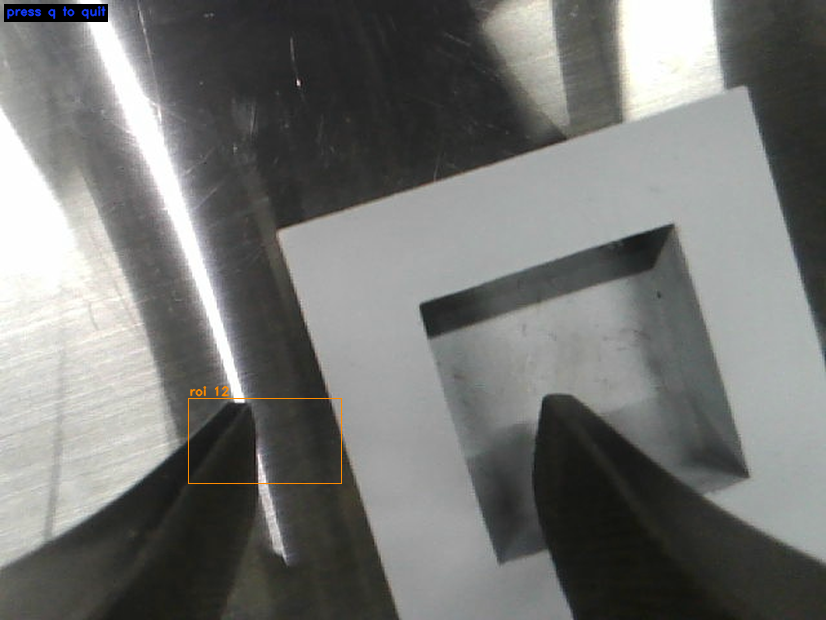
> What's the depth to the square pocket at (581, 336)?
about 13.7cm
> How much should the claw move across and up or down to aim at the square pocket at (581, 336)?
right by 3.9cm; up by 1.1cm
